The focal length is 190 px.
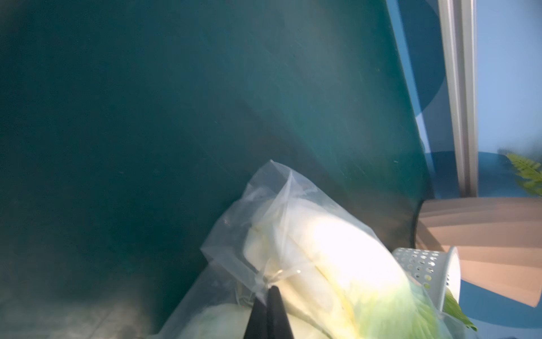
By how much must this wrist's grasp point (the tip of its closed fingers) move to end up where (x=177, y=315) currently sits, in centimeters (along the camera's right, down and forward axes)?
(-5.8, 2.8, 2.6)

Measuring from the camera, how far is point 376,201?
0.30 metres

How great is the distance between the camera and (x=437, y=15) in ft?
0.90

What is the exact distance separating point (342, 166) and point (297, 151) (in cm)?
8.3

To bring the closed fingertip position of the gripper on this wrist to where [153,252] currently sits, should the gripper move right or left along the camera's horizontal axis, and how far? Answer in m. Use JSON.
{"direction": "left", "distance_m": 0.067}

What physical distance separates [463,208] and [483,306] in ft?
1.31

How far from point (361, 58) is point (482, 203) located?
395 millimetres

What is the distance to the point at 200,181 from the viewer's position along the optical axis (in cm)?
12.6

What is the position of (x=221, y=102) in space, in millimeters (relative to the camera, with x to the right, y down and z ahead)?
(-32, -52, 131)

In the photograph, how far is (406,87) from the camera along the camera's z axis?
14.02 inches

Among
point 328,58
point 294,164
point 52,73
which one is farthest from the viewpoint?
point 328,58

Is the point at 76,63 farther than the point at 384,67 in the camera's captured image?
No

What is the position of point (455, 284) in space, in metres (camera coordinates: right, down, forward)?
(0.382, 0.190, 0.383)

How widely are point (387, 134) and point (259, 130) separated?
0.864 ft

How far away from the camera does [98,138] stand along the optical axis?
0.09 m

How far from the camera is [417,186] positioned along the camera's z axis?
0.45m

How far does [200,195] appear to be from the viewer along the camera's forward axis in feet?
0.42

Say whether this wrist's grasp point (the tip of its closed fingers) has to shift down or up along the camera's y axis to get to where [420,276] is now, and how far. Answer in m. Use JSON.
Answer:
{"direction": "down", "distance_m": 0.078}

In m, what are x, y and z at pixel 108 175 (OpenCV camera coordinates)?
(-0.081, -0.004, 0.097)

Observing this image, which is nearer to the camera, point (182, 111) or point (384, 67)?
point (182, 111)

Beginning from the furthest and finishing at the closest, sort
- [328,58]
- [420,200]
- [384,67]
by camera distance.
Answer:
[420,200], [384,67], [328,58]

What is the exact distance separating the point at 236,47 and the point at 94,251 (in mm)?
144

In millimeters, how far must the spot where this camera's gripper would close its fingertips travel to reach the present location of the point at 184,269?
61

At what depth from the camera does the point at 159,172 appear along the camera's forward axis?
4.36 inches

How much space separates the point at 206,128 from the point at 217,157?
0.064 ft

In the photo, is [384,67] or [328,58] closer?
[328,58]

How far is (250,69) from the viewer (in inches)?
5.64
